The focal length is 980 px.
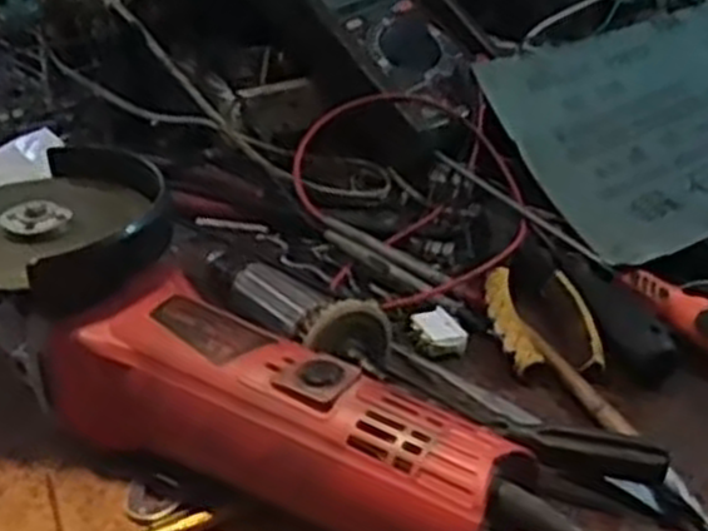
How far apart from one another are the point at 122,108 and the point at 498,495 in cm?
45.2

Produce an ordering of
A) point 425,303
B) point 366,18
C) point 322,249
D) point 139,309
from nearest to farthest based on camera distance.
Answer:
point 139,309 < point 425,303 < point 322,249 < point 366,18

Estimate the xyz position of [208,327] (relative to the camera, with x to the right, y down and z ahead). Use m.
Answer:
(-0.058, 0.025, 0.403)

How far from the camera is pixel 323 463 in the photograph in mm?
360

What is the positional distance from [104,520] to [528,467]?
0.570ft

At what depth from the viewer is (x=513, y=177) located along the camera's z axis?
2.027ft

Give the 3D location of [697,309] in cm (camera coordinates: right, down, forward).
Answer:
(18.8, 2.4, 52.3)

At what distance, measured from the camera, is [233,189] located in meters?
0.629

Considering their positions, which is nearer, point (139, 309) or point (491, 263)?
point (139, 309)

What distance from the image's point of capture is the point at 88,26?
28.72 inches

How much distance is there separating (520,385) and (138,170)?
8.33 inches

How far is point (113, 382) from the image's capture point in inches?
15.96

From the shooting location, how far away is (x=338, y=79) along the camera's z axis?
0.668 metres

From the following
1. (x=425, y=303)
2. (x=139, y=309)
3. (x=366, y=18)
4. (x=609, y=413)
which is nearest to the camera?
(x=139, y=309)

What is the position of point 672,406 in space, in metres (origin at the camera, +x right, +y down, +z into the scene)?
(0.160, 0.071, 0.481)

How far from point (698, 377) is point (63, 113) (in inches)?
18.67

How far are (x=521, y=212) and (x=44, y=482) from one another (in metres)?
0.313

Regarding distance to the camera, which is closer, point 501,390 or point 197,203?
point 501,390

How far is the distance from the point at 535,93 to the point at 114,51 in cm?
30.8

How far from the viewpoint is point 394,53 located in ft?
2.207

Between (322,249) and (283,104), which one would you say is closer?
(322,249)

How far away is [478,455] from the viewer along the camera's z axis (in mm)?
342

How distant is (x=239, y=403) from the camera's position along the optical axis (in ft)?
1.235
